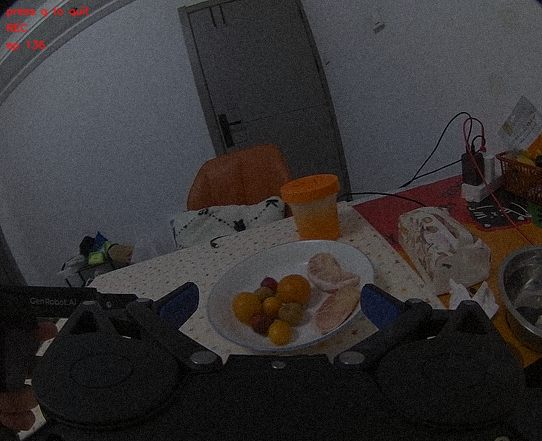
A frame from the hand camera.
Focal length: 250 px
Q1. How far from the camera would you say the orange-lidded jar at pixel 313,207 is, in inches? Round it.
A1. approx. 16 inches

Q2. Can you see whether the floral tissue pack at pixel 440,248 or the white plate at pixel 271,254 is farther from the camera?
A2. the white plate

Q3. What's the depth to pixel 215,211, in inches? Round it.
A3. approx. 36 inches

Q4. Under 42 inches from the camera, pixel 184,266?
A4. yes

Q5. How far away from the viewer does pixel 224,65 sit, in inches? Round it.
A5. approx. 56 inches

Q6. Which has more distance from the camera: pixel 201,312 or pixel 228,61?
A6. pixel 228,61

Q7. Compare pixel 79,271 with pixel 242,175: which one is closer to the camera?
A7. pixel 242,175

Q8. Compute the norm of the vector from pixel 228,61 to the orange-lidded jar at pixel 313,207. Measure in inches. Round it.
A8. approx. 60 inches

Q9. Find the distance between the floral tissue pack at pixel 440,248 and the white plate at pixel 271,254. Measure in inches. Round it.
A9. approx. 9 inches

